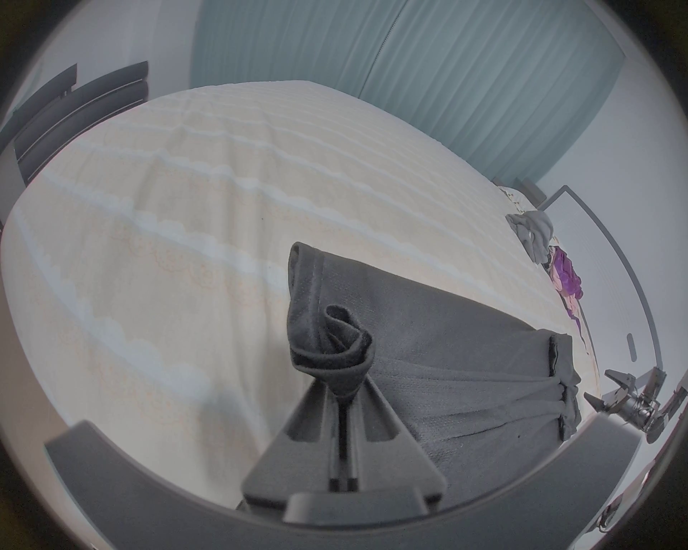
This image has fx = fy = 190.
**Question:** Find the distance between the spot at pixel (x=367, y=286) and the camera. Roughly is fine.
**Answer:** 0.13 metres

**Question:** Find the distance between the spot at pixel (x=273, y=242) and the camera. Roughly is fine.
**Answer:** 0.13 metres

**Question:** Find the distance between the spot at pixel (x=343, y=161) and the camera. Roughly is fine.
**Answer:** 0.23 metres

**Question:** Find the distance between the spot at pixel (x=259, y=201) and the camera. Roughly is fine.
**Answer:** 0.14 metres

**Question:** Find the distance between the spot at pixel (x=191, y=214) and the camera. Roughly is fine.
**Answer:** 0.11 metres

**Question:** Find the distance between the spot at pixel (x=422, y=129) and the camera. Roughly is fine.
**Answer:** 1.13 metres

